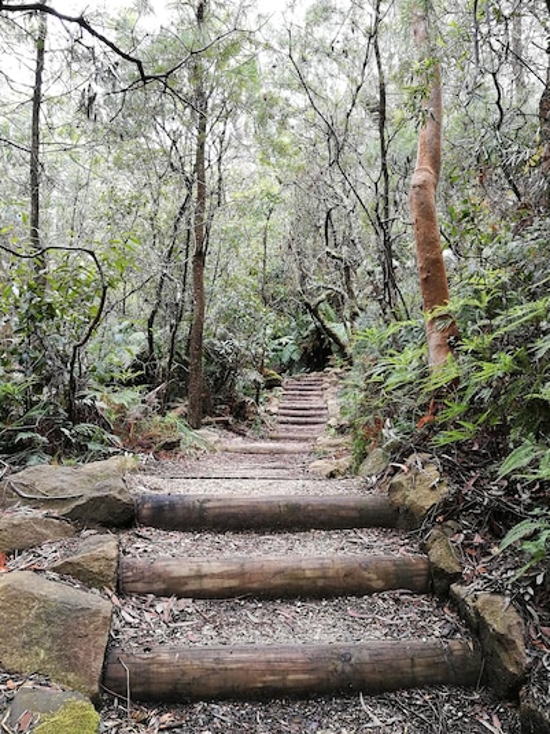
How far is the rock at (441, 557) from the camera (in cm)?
265.5
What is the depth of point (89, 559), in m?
2.506
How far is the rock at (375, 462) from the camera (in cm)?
395.5
